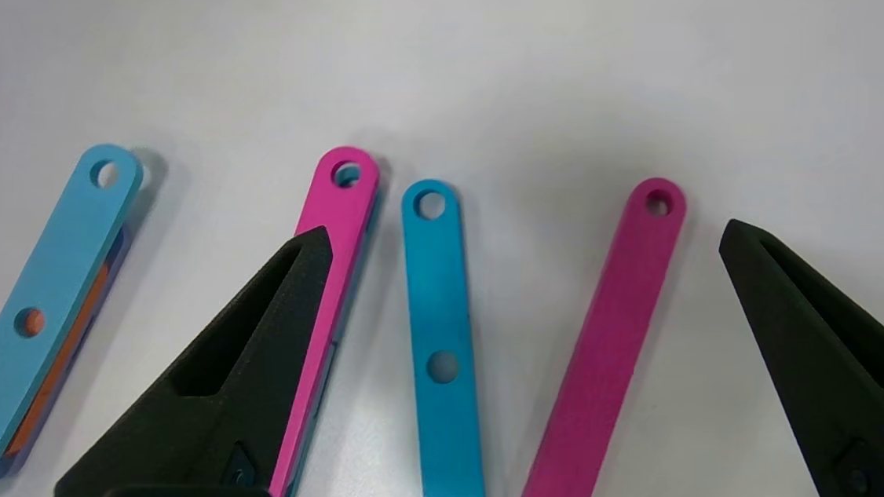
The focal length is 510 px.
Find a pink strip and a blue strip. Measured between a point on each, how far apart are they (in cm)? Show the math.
Pink strip: pixel (609, 350), depth ≈ 15.3 cm
Blue strip: pixel (439, 350), depth ≈ 15.5 cm
Gap across the image ≈ 5.1 cm
Depth gap = 15.5 − 15.3 = 0.2 cm
Distance = √(gap across the image² + depth gap²) = √(5.1² + 0.2²) = 5.1 cm
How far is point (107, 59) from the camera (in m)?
0.18
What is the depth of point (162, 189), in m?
0.17
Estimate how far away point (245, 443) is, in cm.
8.2
